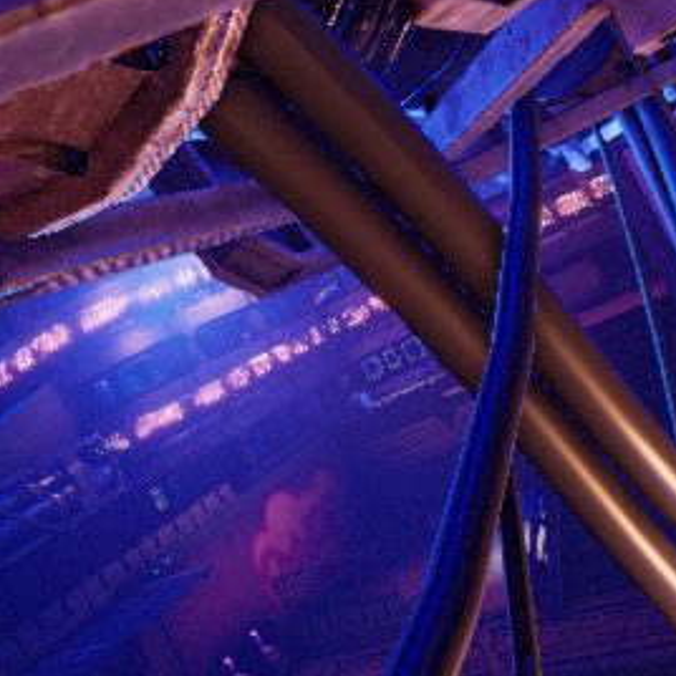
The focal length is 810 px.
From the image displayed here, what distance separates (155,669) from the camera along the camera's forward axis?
1017 inches

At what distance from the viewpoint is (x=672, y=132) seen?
5464mm

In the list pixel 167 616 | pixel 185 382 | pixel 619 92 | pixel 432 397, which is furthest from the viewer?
pixel 432 397

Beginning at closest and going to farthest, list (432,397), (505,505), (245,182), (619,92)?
(505,505)
(245,182)
(619,92)
(432,397)

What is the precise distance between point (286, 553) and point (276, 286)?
28778 mm

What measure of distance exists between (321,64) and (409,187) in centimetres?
39

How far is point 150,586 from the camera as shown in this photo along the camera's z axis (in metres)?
24.7

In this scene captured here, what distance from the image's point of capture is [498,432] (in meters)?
1.53

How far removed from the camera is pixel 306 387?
37412 millimetres

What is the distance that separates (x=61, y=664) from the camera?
68.3 ft

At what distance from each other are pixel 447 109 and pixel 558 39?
710 millimetres

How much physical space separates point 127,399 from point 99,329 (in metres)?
3.00

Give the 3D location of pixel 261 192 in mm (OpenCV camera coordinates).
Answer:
(-345, -646, 3540)

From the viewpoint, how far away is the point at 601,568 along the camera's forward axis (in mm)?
23472

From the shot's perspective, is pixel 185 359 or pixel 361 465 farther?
pixel 361 465

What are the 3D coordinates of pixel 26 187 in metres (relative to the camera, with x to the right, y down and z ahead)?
(-0.70, -0.34, 1.77)

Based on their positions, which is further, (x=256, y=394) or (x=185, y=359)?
(x=256, y=394)

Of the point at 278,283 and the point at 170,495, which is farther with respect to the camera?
the point at 170,495

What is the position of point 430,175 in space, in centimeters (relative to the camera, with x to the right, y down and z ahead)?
(23, -42, 205)

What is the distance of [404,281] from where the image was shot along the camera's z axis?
224cm

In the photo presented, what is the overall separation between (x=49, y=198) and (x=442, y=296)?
43.0 inches

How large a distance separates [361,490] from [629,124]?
107ft

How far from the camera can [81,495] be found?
24.8 metres
